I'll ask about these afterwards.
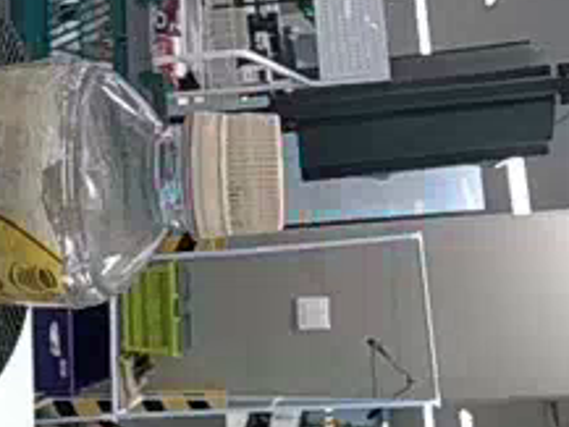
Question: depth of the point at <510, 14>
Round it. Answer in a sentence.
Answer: Its depth is about 14 feet.

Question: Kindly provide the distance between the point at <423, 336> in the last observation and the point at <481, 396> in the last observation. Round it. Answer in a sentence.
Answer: I'd say 1 foot.

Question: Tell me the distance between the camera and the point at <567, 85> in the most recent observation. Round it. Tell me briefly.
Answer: Roughly 5 feet.

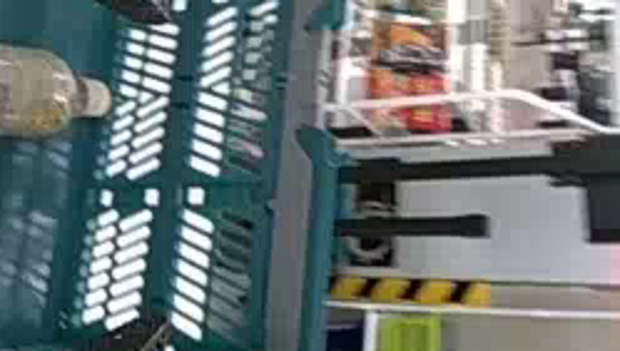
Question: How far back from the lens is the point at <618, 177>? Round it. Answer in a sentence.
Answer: It's 4 feet away.

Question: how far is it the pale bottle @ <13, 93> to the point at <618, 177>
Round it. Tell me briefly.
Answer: Somewhere around 4 feet.

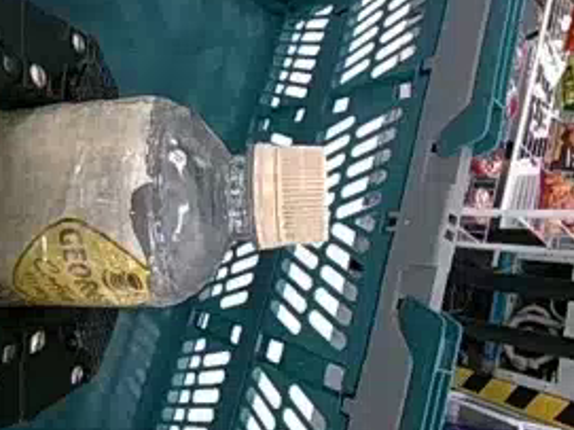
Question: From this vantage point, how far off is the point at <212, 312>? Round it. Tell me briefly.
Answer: Depth: 1 foot.

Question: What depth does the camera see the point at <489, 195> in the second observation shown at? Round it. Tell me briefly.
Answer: About 7 feet from the camera.

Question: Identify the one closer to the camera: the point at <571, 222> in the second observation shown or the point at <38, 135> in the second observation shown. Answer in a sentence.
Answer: The closer one is the point at <38, 135> in the second observation shown.

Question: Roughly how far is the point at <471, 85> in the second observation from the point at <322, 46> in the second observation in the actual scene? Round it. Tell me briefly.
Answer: About 3 feet, straight-line.

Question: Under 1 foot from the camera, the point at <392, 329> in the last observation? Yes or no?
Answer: Yes.

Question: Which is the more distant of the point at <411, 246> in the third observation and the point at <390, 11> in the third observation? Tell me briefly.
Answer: Looks like the point at <390, 11> in the third observation.

